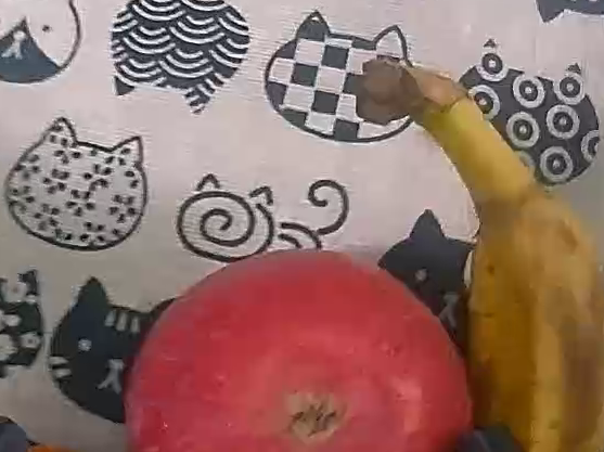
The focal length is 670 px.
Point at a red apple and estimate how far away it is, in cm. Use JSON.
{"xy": [296, 400], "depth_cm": 10.7}
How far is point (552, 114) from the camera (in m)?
0.15
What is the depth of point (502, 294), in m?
0.13
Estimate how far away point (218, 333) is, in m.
0.11
